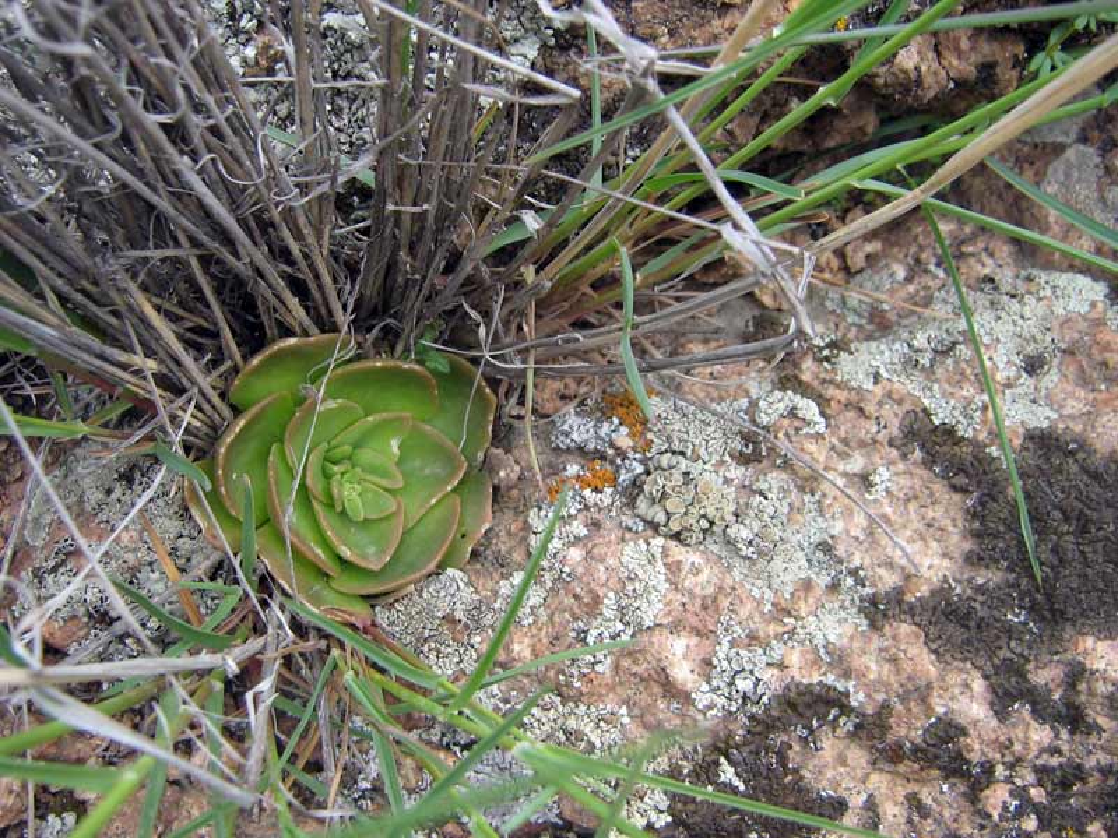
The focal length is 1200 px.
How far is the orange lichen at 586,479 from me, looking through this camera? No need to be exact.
0.33 meters.
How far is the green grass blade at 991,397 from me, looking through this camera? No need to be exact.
0.30 meters.
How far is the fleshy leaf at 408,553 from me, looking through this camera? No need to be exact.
0.33 meters.
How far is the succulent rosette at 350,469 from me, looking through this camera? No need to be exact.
0.32 meters.
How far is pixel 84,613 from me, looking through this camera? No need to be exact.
0.31 meters.
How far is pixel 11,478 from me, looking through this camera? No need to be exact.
0.31 meters.
